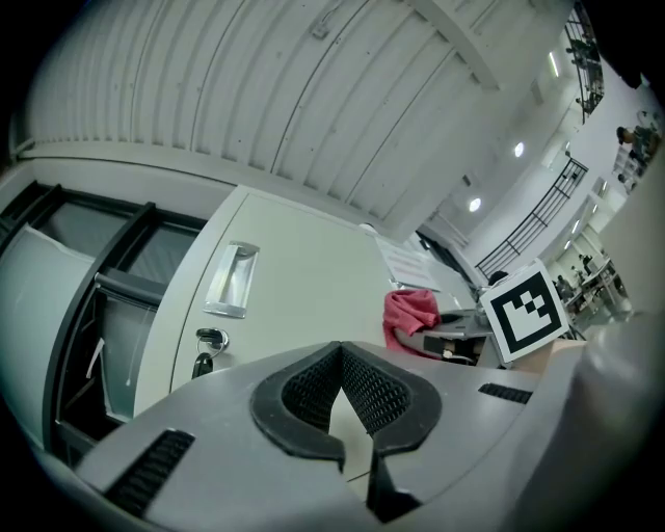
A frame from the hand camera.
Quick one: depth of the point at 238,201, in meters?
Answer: About 0.251 meters
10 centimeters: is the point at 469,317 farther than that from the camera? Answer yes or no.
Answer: Yes
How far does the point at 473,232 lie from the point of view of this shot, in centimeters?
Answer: About 488.4 centimeters
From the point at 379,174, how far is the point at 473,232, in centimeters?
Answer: About 608.4 centimeters
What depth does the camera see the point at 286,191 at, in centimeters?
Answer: About 111.4 centimeters
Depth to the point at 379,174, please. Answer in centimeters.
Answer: About 127.2 centimeters
